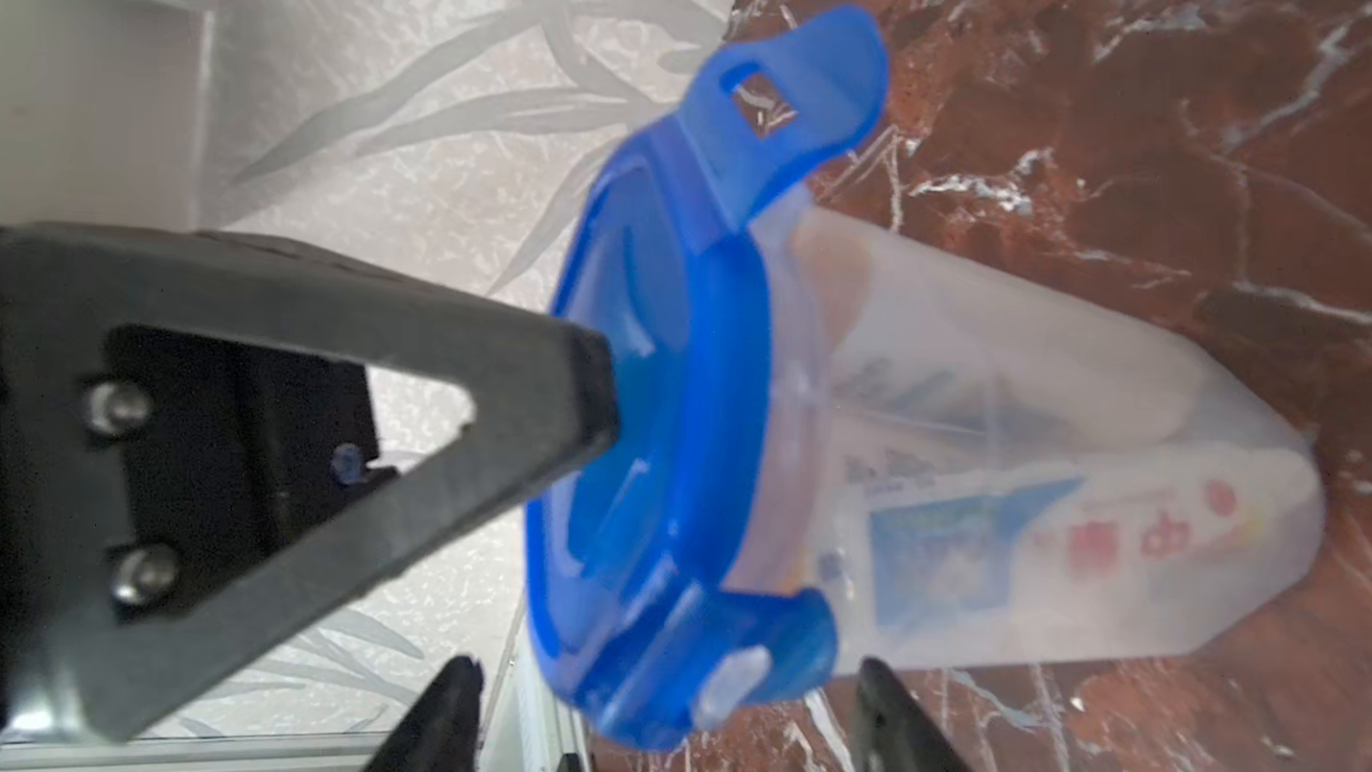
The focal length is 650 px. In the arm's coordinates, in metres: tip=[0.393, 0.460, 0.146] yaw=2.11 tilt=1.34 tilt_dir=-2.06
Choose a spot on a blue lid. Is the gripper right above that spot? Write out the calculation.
Blue lid: pixel (656, 567)
Spot straight below the gripper: (1212, 700)
Gap right in the picture ≈ 0.021 m, after correcting for the viewing angle (in raw pixels, the point is left of the landing spot)
Gap up in the picture ≈ 0.010 m
Picture right, in the arm's axes = (cos(yaw), sin(yaw)) = (cos(2.11), sin(2.11)) = (-0.513, 0.858)
Picture up, in the arm's axes = (-sin(yaw), cos(yaw)) = (-0.858, -0.513)
Move = gap right × picture right + gap up × picture up = 0.021 × (-0.513, 0.858) + 0.010 × (-0.858, -0.513) = (-0.019, 0.013) m
Target = tip + move = (0.393, 0.460) + (-0.019, 0.013) = (0.374, 0.473) m
Distance to move = √((-0.019)² + 0.013²) = 0.023 m
Lined up (within 0.02 m)? 0.023 ≥ 0.02, so no
